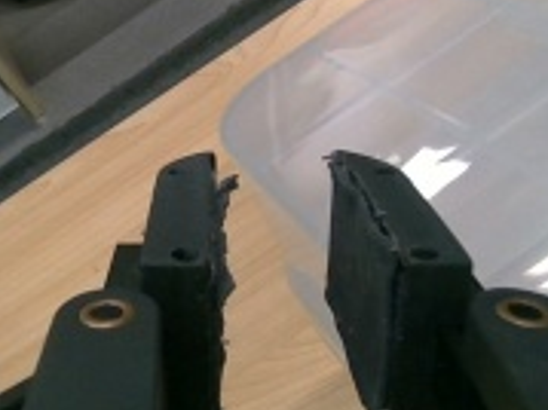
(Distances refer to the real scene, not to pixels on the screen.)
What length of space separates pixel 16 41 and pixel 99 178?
1463 mm

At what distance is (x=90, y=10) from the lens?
172.6cm

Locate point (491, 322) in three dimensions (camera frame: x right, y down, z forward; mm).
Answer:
(22, 12, 73)

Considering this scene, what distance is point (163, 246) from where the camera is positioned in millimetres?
80

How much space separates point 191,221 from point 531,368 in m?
0.04

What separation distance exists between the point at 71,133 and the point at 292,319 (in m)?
1.20

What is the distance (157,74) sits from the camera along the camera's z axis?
148.5 cm

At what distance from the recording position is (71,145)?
143.6 cm

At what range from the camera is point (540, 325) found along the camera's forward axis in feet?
0.24

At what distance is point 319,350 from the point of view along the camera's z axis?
0.36 metres

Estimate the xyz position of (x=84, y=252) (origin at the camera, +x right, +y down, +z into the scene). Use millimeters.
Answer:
(-130, 32, 447)

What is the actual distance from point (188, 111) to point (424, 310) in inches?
17.03

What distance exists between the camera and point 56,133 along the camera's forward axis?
1.47 m

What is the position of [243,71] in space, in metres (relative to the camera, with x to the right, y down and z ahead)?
(-0.024, -0.102, 0.503)

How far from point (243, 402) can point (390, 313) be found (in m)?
0.29

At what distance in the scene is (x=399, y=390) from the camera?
0.08 m

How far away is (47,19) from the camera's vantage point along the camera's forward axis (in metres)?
1.77
